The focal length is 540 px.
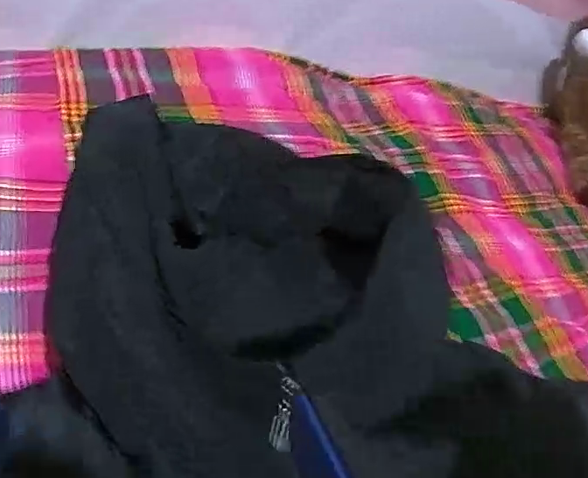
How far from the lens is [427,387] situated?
0.34 metres

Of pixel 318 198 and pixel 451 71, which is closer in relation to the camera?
pixel 318 198

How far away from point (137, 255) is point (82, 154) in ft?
0.24

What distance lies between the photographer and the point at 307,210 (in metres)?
0.41

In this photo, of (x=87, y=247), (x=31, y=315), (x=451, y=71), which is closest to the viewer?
(x=87, y=247)

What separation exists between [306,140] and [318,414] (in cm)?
49.2

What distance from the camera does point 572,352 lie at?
48.7cm

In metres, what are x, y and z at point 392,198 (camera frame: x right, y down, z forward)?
(0.073, -0.029, 0.392)

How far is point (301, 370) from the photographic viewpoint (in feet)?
1.00

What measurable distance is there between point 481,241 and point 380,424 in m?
0.32

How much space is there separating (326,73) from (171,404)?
55.8 cm

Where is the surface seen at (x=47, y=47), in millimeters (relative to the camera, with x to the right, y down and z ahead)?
(-279, -231, 559)

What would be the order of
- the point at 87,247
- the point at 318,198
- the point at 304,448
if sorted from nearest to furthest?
the point at 304,448, the point at 87,247, the point at 318,198

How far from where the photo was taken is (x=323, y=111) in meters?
0.64

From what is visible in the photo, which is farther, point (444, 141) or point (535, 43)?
point (535, 43)

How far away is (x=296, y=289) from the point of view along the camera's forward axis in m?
0.35

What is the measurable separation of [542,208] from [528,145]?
150mm

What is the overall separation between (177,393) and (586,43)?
861mm

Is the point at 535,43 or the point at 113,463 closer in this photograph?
the point at 113,463

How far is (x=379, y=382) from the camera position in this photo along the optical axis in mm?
325

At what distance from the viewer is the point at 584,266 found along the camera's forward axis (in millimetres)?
625

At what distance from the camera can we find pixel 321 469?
0.10 metres

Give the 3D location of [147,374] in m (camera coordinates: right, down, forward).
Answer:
(-0.075, 0.072, 0.270)
